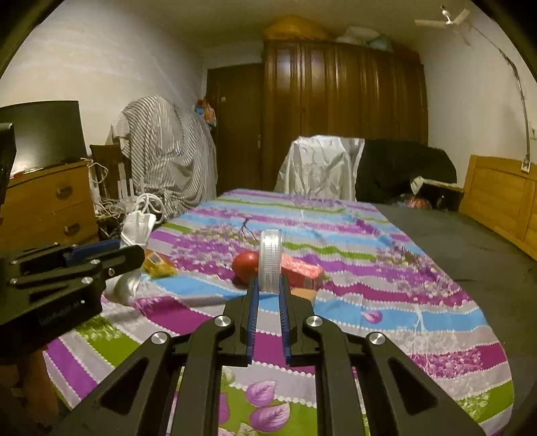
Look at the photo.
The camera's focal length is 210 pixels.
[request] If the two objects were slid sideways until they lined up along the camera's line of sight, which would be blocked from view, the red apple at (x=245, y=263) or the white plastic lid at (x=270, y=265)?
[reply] the red apple
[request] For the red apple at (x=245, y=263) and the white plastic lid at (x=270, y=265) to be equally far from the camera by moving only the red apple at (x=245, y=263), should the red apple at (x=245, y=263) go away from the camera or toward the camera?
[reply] toward the camera
